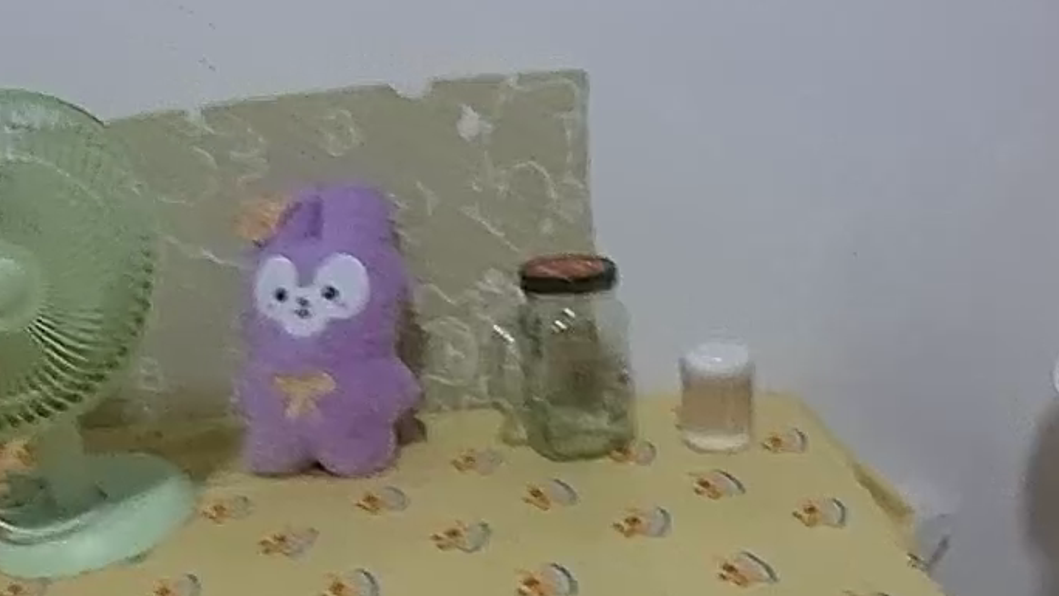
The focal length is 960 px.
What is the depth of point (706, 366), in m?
0.690
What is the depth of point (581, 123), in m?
0.737
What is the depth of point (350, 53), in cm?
70.6
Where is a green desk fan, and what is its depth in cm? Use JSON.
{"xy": [2, 304], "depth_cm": 47.8}
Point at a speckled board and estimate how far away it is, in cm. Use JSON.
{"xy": [490, 164], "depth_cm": 74.5}
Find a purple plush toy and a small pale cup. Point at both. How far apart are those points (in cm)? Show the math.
Purple plush toy: at (327, 335), depth: about 68.2 cm
Small pale cup: at (717, 397), depth: about 69.4 cm
Offset in the image plane: about 28.8 cm
Depth offset = 69.4 - 68.2 = 1.2 cm
Total distance = sqrt(offset in the image plane^2 + depth offset^2) = sqrt(28.8^2 + 1.2^2) = 28.8 cm
